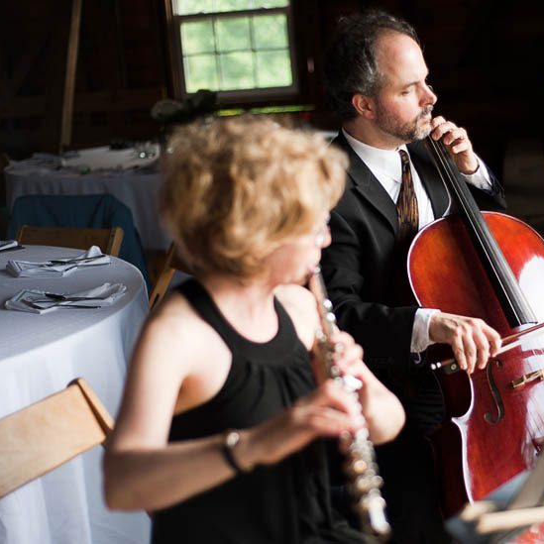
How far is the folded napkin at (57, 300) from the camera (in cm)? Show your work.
Edge pixels: (3, 303), (125, 293)
Physical size ≈ 32.6 cm
Size in pixels = √((125 − 3)² + (303 − 293)²) = 122 px
Focal length ≈ 860 px
Depth = focal length × physical size ÷ size in pixels = 860 × 32.6 ÷ 122 = 229.8 cm
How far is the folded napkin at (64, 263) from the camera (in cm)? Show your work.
Edge pixels: (7, 272), (110, 255)
Physical size ≈ 32.3 cm
Size in pixels = √((110 − 7)² + (272 − 255)²) = 104 px
Depth = focal length × physical size ÷ size in pixels = 860 × 32.3 ÷ 104 = 267.1 cm
